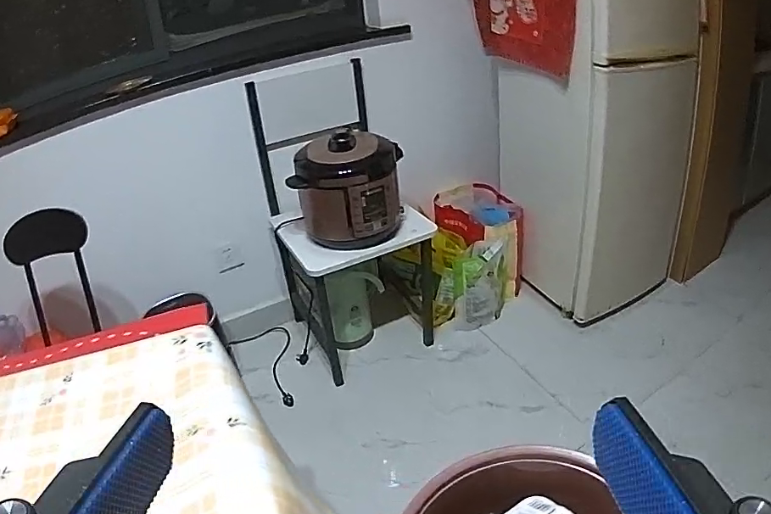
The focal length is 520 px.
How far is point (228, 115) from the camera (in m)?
1.443
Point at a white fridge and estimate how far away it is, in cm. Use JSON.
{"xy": [595, 148], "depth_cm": 131.9}
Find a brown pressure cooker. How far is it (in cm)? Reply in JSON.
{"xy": [346, 170], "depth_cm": 127.3}
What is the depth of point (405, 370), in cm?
159.8
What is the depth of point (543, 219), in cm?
165.4
